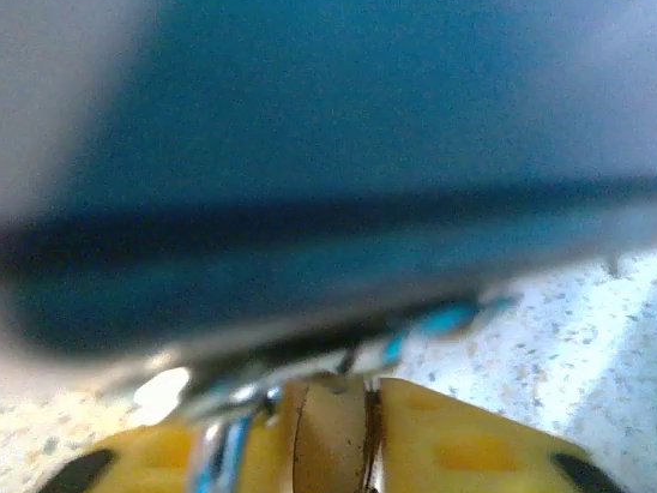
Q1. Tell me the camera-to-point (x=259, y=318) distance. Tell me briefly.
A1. Maybe 98 millimetres.

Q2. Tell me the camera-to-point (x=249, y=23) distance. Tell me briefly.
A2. Maybe 104 millimetres.

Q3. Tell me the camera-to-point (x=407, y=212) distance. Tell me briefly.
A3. Maybe 124 millimetres.

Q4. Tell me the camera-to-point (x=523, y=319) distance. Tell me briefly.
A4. Maybe 140 millimetres.

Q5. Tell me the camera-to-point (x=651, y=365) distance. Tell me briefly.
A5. Maybe 165 millimetres.

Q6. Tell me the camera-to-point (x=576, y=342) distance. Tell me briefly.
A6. Maybe 149 millimetres.

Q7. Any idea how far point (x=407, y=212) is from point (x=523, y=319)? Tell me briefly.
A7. It comes to 51 millimetres.

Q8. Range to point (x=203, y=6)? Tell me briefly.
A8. I'd say 100 millimetres.

